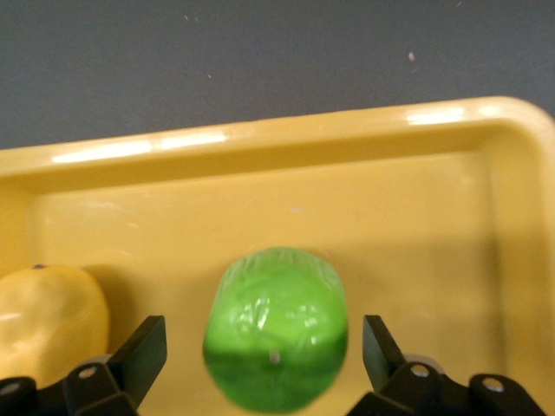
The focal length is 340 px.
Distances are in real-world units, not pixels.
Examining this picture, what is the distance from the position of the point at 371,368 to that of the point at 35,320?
15.0 cm

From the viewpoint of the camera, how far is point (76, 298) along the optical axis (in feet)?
0.543

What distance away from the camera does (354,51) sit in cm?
19.7

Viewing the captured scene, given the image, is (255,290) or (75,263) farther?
(75,263)

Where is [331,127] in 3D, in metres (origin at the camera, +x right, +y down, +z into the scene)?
(0.027, -0.042, 0.172)

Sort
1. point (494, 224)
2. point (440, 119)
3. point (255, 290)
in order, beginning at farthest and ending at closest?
1. point (494, 224)
2. point (440, 119)
3. point (255, 290)

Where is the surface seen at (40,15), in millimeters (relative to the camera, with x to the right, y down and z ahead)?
(-145, -118, 202)

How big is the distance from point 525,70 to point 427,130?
7.9 cm

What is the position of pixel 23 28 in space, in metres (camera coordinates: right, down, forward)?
(-0.155, -0.110, 0.202)

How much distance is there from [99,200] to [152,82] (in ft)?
0.255

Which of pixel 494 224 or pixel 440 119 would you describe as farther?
pixel 494 224

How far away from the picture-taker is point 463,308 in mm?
194

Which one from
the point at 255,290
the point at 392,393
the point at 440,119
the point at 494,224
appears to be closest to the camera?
the point at 392,393

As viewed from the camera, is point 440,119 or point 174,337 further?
point 174,337

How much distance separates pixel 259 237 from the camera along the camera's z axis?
0.199m

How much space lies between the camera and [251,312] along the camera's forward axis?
0.422 ft

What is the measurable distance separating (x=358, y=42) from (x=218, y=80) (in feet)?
0.281

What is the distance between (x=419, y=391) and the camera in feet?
0.311

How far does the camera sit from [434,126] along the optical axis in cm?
17.1

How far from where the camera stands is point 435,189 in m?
0.194

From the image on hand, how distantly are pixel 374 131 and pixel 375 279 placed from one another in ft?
0.280

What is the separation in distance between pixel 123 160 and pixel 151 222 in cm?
4.3

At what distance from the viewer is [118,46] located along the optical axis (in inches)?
7.90
